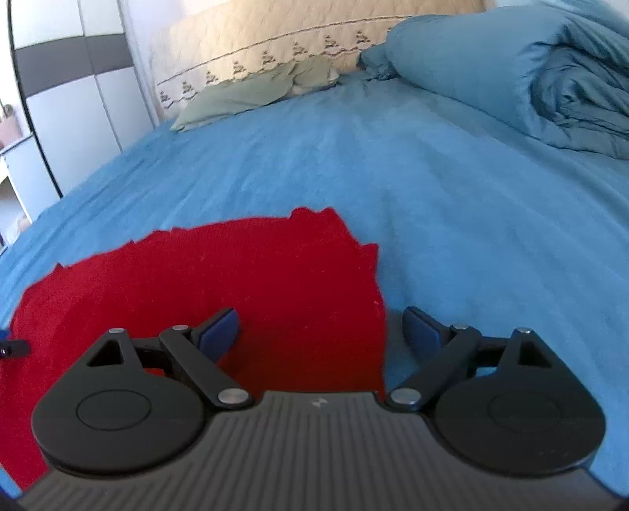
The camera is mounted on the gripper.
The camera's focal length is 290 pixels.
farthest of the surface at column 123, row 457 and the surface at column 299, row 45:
the surface at column 299, row 45
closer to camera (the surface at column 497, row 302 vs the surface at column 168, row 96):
the surface at column 497, row 302
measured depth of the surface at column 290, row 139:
43.3 cm
